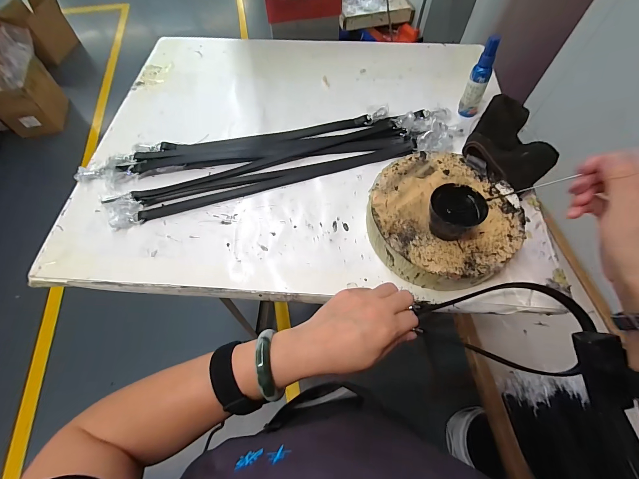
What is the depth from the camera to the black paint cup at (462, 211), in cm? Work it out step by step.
Edge pixels: (429, 211), (488, 211)
Actual span across the line of sight ≈ 7.4 cm
Apparent span = 488 - 429 = 59 px
Focal length ≈ 300 px
Depth = focal length * actual span / apparent span = 300 * 7.4 / 59 = 37.6 cm
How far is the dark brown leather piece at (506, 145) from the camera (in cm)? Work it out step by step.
Edge pixels: (478, 120), (553, 167)
Actual span across the line of sight ≈ 13.2 cm
Apparent span = sqrt((553 - 478)^2 + (167 - 120)^2) = 89 px
Depth = focal length * actual span / apparent span = 300 * 13.2 / 89 = 44.5 cm
